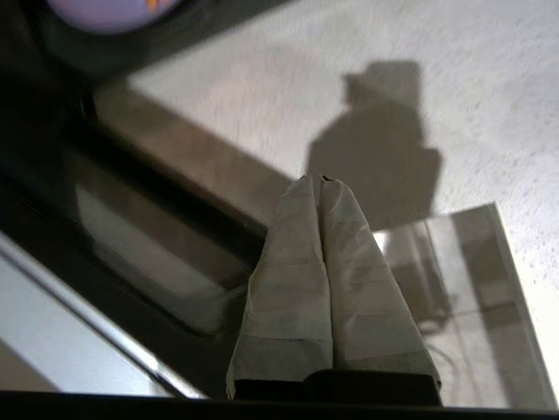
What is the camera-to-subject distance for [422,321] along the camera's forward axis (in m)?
0.366

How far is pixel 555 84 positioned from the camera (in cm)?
32.8

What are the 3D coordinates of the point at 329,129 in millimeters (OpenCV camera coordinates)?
(50, -82, 379)

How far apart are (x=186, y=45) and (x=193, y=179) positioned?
148mm

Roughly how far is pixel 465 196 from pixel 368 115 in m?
0.120

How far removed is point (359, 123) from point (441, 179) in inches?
3.75

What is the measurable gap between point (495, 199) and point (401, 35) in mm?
179

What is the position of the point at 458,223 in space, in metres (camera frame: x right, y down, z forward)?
(0.169, 0.013, 0.353)

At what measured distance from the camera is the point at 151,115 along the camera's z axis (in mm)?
427

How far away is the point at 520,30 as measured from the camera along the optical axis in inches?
13.16

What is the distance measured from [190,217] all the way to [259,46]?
7.69 inches

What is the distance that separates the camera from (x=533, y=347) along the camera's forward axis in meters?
0.342

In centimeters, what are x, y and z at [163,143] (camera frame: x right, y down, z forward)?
(-13.1, -7.5, 42.3)

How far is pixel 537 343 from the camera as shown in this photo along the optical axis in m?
0.340

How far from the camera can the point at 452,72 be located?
0.350 metres

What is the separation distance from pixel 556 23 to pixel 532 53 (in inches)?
1.20

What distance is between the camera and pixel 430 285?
363 mm

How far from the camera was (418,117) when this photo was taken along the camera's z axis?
35.8 cm
